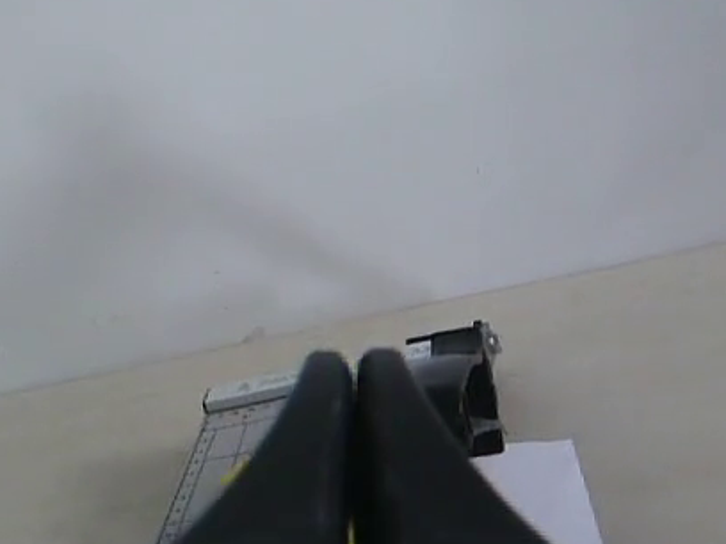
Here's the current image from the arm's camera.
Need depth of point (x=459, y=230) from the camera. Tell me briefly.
68.3 cm from the camera.
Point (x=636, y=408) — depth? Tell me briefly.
52.6 cm, roughly.
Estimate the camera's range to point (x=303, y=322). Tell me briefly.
Estimated at 73.3 cm.
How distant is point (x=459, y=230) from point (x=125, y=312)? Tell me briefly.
About 28.8 cm, straight-line.
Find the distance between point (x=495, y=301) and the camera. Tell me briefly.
About 68.4 cm.
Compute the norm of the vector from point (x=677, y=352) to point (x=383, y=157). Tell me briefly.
Roughly 24.6 cm.
